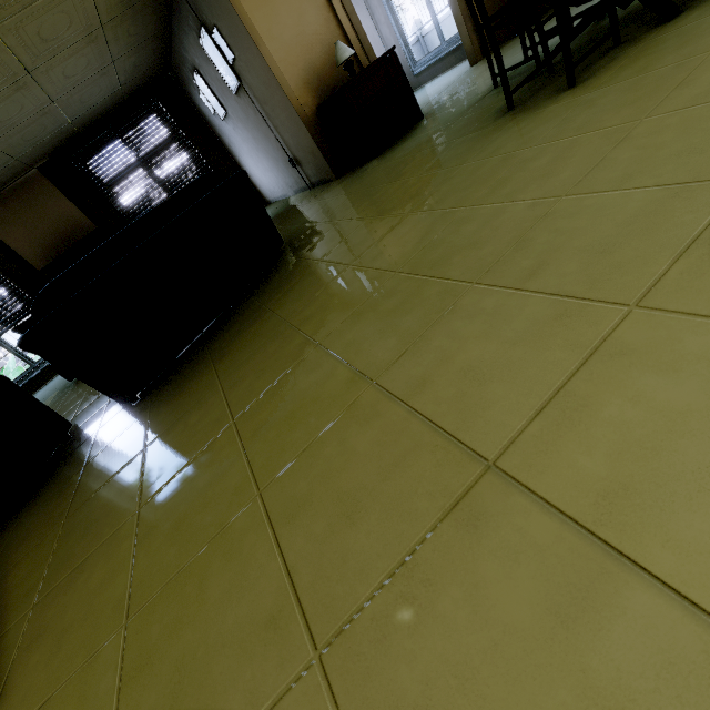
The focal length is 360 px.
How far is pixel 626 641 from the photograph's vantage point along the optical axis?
18.4 inches

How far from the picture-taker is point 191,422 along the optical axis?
1.77 meters

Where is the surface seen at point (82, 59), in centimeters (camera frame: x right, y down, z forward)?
(-345, -374, 449)

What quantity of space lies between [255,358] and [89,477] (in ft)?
3.94

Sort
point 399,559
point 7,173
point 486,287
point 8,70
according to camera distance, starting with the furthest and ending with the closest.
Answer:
point 7,173, point 8,70, point 486,287, point 399,559

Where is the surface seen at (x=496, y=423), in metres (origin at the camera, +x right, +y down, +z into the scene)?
(0.32, 0.15, 0.80)

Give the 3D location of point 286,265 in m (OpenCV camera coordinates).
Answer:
(-0.57, -0.75, 2.97)

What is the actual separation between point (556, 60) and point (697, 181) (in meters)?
2.66

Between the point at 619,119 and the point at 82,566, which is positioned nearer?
the point at 82,566

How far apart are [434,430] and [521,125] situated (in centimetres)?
218

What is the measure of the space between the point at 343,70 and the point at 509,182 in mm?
4033

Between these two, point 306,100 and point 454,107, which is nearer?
point 454,107

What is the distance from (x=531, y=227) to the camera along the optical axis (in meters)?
1.29

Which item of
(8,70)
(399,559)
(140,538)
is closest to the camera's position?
(399,559)

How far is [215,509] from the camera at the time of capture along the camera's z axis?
3.79 ft

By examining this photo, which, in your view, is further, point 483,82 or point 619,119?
point 483,82

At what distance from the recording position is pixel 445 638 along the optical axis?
1.89 ft

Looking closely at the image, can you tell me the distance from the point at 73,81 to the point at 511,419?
6918mm

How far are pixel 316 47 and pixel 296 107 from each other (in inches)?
28.1

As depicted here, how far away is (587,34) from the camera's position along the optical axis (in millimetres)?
2826

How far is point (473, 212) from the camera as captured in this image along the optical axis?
167 cm

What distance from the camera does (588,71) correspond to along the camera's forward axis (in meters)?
2.18

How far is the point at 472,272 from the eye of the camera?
4.29 feet
